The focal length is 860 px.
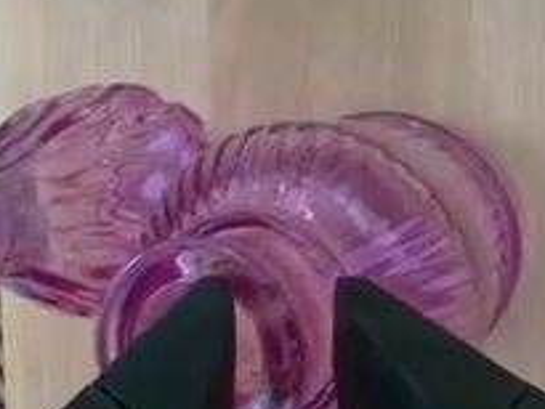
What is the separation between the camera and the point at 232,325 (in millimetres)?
97

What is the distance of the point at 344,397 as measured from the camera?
0.099 m

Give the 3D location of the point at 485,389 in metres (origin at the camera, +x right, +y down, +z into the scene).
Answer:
(0.018, 0.016, 0.077)

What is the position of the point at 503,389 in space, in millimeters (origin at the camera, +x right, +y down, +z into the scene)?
(20, 16, 76)

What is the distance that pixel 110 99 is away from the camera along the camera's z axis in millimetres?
200

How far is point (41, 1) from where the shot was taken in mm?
258

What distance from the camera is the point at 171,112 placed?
0.206 meters

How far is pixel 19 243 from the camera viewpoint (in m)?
0.160

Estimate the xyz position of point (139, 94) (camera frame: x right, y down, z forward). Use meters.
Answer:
(-0.032, -0.027, 0.205)

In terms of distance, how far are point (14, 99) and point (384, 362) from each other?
0.208 m

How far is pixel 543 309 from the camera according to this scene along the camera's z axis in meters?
0.217

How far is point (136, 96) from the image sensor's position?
0.204 metres

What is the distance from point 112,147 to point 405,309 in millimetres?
111

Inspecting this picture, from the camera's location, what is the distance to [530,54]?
0.212m
